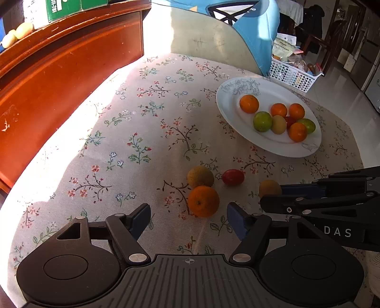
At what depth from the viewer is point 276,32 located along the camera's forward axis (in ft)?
0.927

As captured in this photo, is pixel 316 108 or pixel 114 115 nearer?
pixel 114 115

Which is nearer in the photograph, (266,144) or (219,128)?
(266,144)

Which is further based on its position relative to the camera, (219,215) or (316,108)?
(316,108)

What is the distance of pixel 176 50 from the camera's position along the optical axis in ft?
1.265

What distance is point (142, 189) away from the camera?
0.196 meters

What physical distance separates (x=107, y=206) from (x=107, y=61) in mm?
299

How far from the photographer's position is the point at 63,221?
0.160 meters

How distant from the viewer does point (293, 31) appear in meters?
1.543

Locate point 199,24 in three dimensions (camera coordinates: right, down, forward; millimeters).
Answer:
(20, -319, 313)

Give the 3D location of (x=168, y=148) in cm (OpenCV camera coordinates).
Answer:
(-2.9, -2.1, 23.3)

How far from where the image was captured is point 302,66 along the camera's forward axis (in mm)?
896

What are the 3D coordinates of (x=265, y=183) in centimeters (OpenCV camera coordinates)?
(8.0, 2.1, 17.7)

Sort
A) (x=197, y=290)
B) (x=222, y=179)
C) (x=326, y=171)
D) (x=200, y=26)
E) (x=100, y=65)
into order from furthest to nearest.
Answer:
1. (x=200, y=26)
2. (x=100, y=65)
3. (x=326, y=171)
4. (x=222, y=179)
5. (x=197, y=290)

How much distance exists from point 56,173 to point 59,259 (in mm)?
199

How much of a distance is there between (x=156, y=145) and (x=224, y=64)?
278mm

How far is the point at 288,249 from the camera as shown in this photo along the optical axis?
0.197 ft

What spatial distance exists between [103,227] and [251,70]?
42.5 cm

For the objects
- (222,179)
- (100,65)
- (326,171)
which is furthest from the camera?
(100,65)

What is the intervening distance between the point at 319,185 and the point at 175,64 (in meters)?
0.367

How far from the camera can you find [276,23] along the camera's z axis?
259 mm

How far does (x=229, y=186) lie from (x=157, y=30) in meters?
0.418

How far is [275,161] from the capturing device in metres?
0.232
